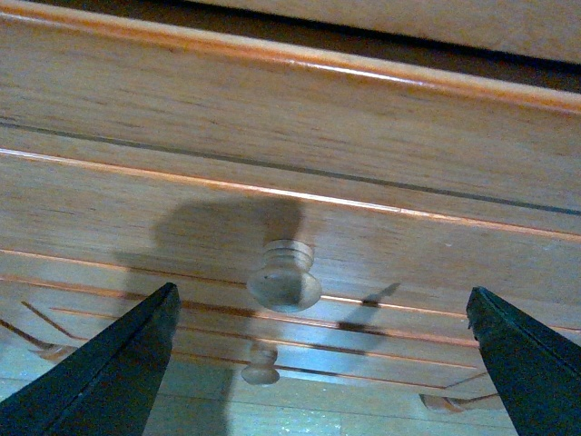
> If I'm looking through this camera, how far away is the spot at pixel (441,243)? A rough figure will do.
0.11 m
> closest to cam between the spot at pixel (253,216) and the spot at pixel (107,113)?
the spot at pixel (107,113)
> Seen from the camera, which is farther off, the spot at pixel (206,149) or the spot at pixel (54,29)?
the spot at pixel (206,149)
